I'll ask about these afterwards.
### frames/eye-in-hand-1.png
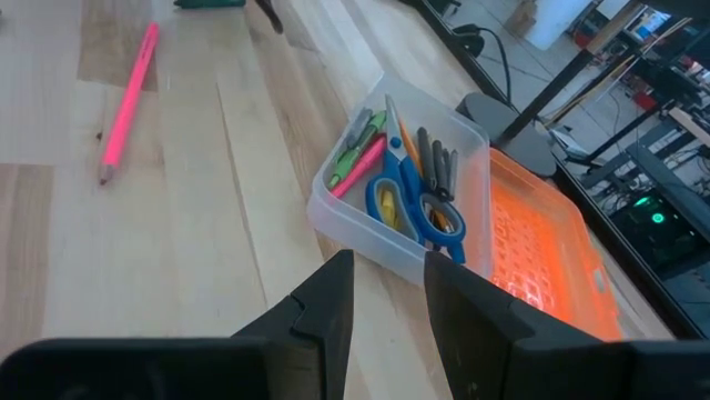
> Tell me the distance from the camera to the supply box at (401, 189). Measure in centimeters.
28.0 cm
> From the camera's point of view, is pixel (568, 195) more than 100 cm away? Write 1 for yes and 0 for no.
0
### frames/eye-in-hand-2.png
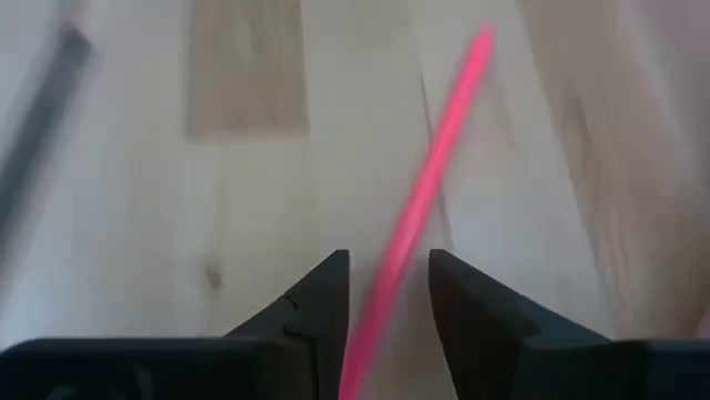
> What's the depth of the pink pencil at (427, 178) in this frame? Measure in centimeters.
12.5 cm
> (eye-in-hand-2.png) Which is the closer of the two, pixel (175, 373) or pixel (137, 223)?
Pixel (175, 373)
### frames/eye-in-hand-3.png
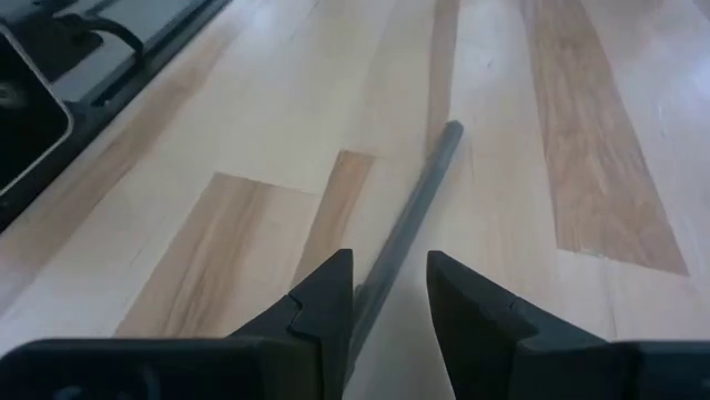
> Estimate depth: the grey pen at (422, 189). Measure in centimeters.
14.1 cm
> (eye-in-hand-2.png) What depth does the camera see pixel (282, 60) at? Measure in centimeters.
14.0 cm
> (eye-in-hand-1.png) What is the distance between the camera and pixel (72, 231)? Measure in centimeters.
17.2 cm
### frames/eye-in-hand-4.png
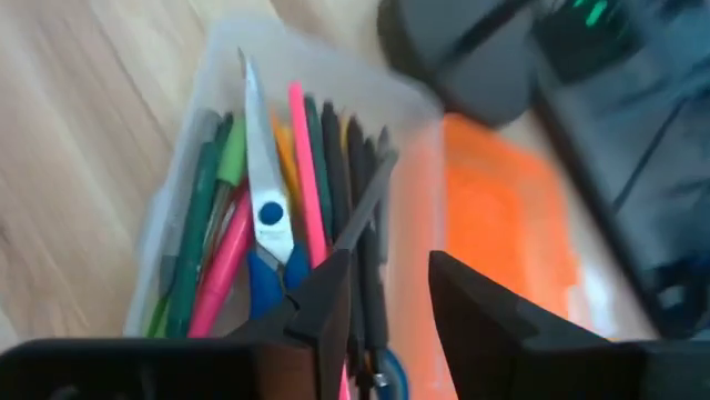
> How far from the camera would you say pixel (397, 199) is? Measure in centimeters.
22.0 cm
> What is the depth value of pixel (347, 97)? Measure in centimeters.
21.5 cm
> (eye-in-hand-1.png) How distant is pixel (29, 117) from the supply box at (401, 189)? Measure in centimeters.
23.4 cm
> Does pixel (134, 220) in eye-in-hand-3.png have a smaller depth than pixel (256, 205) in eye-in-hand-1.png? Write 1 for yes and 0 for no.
1
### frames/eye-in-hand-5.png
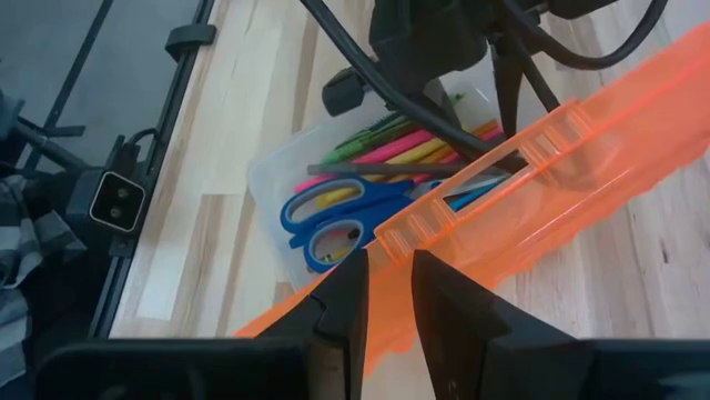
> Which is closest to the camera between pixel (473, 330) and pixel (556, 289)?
Pixel (473, 330)
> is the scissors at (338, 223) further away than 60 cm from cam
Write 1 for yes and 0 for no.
0
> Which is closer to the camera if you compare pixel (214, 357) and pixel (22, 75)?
Pixel (214, 357)
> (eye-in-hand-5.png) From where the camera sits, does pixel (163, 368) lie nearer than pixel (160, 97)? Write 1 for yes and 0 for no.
1
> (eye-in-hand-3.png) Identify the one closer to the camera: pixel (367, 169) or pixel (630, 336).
Pixel (630, 336)
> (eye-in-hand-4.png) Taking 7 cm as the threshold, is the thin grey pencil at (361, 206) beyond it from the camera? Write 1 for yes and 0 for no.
1
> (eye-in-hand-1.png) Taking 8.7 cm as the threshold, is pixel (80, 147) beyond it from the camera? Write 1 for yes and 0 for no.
1
